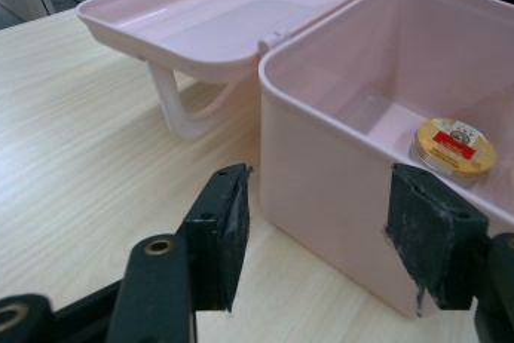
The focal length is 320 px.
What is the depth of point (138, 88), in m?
0.335
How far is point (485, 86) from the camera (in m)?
0.297
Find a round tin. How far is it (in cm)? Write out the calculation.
Position in the image: (455, 149)
Endpoints: (415, 134), (493, 163)
Size in pixels = sqrt((493 - 415)^2 + (163 - 134)^2) = 83 px
True size: about 7.0 cm
Depth = focal length * true size / size in pixels = 320 * 7.0 / 83 = 27.0 cm
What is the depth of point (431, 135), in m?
0.297
